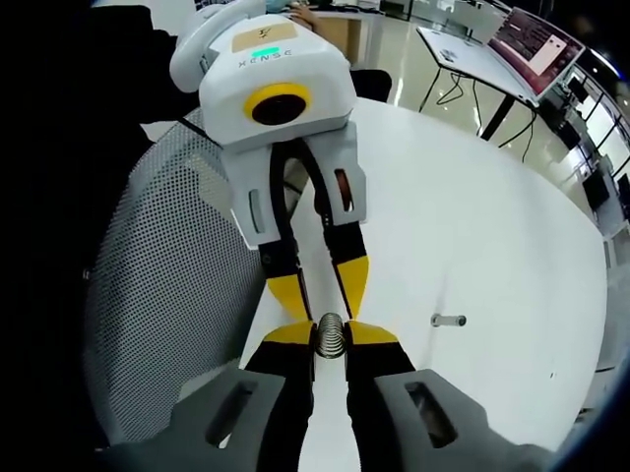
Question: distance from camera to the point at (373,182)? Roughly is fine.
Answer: The point at (373,182) sits about 11 in away.

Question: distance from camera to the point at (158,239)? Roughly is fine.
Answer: The point at (158,239) sits about 6 in away.

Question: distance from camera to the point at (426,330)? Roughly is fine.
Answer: The point at (426,330) sits about 8 in away.

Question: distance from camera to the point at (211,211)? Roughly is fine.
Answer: The point at (211,211) sits about 8 in away.

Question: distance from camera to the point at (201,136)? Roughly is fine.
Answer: The point at (201,136) sits about 6 in away.

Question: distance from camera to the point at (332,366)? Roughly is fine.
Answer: The point at (332,366) sits about 8 in away.

